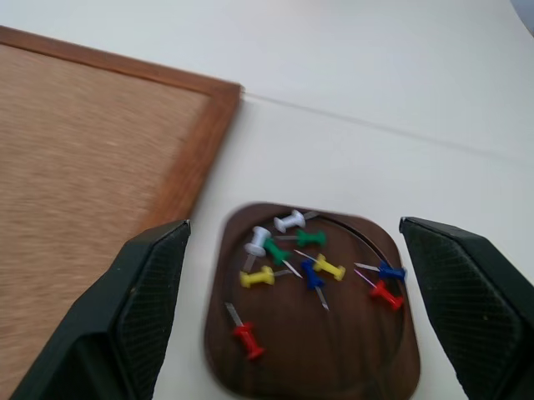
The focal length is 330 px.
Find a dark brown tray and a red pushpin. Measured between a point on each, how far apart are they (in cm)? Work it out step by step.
Dark brown tray: pixel (355, 352), depth ≈ 14.1 cm
Red pushpin: pixel (244, 329), depth ≈ 13.7 cm
Offset in the image plane ≈ 4.9 cm
Depth offset = 14.1 − 13.7 = 0.4 cm
Total distance = √(offset in the image plane² + depth offset²) = √(4.9² + 0.4²) = 4.9 cm
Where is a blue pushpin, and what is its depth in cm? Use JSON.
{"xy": [315, 282], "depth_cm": 15.5}
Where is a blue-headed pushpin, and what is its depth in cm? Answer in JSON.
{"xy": [385, 271], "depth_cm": 16.4}
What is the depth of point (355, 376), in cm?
13.6
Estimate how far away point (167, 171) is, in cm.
17.0
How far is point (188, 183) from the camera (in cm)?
16.8
